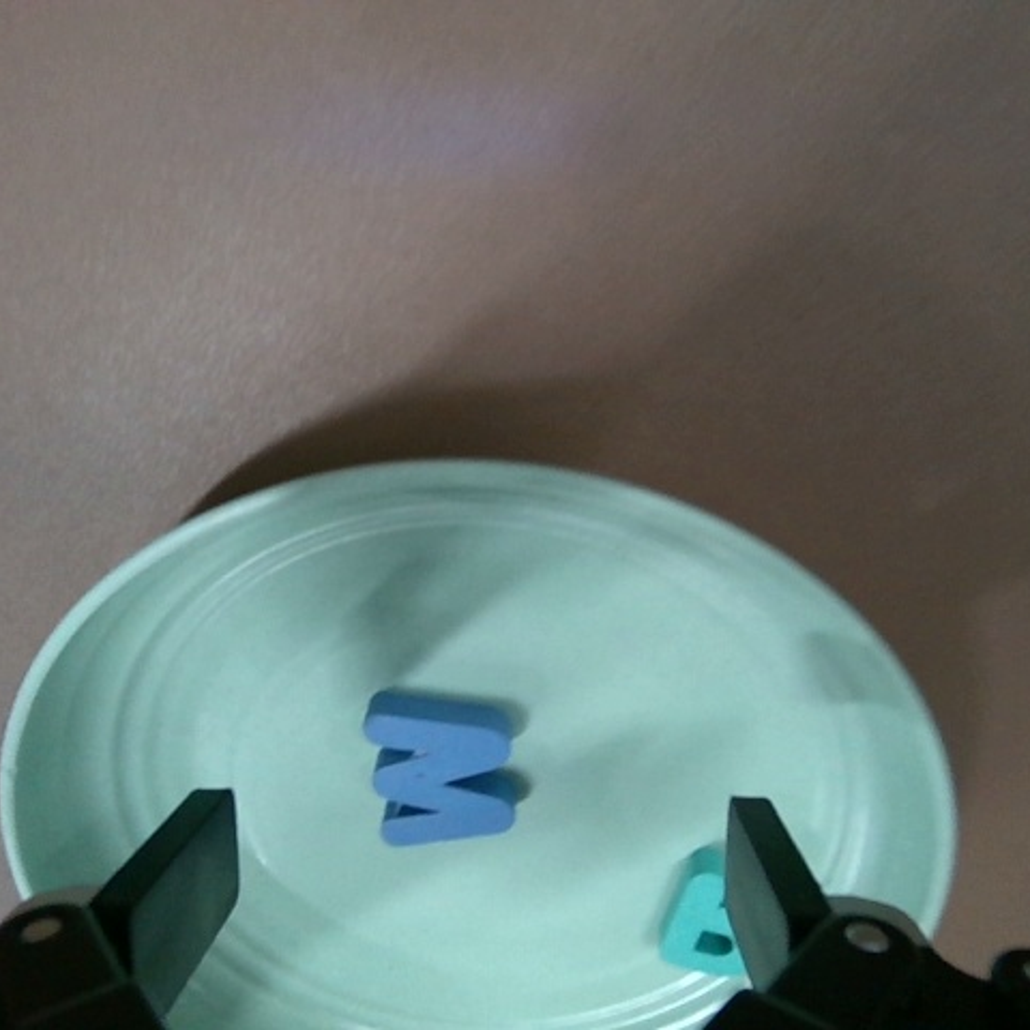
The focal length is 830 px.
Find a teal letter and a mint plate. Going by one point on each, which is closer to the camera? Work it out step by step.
Teal letter: pixel (702, 917), depth ≈ 20.1 cm
Mint plate: pixel (254, 623), depth ≈ 17.5 cm
Comparison: 17.5 < 20.1
Closer to the camera: mint plate
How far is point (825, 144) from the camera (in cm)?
13.7
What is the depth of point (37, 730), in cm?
16.5
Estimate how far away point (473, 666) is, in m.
0.180
